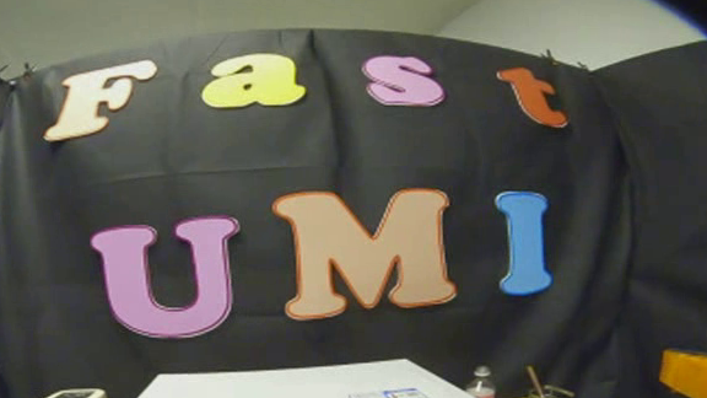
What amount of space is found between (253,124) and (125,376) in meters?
0.66

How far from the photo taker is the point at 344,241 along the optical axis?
2.536ft

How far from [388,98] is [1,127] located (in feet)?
3.07

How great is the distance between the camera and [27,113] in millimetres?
714

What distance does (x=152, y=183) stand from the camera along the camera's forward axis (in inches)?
28.87

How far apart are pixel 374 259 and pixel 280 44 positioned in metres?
0.63

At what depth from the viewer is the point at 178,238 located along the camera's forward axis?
2.337 feet

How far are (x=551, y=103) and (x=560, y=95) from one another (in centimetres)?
6.5

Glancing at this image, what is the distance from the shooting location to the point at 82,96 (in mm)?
751

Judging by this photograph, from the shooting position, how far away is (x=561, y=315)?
2.738 feet

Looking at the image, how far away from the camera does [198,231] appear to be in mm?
723

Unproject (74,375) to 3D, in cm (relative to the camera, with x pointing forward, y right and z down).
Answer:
(57.0, -56.5, 38.1)

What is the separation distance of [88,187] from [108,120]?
184 mm

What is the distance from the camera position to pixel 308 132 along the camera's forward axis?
2.764 ft

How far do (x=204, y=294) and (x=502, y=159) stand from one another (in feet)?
2.59

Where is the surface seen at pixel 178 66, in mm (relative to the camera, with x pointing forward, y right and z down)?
(831, -381, -383)

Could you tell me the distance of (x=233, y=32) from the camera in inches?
35.26

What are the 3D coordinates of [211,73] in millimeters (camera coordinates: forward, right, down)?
(842, -303, -352)

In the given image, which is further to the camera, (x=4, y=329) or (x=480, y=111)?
(x=480, y=111)

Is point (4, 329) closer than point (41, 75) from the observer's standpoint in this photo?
Yes
